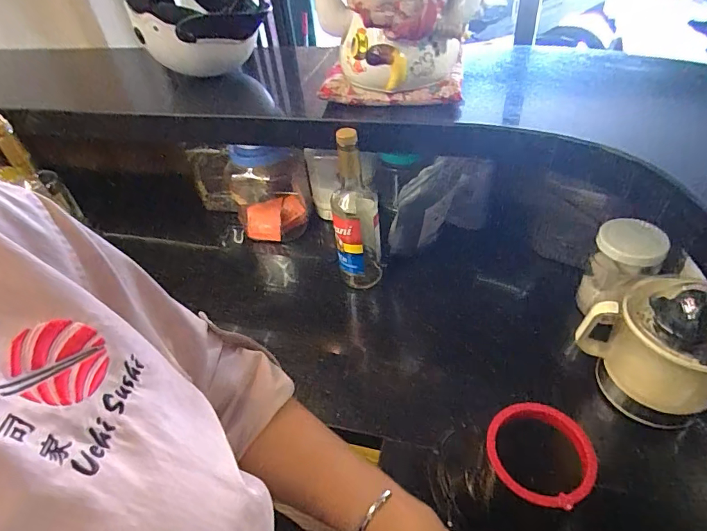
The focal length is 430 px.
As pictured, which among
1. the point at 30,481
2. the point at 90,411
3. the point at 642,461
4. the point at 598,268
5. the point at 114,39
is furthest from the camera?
the point at 114,39

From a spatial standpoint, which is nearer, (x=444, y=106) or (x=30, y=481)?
(x=30, y=481)

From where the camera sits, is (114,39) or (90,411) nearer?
(90,411)

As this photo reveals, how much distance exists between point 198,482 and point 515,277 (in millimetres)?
797

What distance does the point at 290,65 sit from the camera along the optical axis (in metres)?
1.831

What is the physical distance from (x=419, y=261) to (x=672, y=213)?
417 millimetres

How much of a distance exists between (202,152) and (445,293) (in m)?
0.624

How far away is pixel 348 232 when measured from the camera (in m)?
0.722

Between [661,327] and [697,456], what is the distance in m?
0.188

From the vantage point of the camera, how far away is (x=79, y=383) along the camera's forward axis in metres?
0.187

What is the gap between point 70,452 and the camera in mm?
168

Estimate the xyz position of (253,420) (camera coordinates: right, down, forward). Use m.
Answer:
(-0.085, 0.132, 0.374)

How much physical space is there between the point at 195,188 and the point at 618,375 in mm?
936

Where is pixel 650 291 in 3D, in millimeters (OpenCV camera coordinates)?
(384, 33, 556)

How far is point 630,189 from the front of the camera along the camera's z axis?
64.8 centimetres

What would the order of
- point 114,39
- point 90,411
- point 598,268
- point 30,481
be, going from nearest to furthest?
point 30,481
point 90,411
point 598,268
point 114,39

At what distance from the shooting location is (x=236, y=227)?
111.3cm

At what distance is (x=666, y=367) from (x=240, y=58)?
2.682 feet

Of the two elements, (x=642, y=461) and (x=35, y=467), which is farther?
(x=642, y=461)

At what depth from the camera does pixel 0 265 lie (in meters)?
0.186

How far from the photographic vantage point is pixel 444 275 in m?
0.890

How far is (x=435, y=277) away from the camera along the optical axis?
2.936ft

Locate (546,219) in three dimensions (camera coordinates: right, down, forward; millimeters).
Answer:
(338, -81, 755)
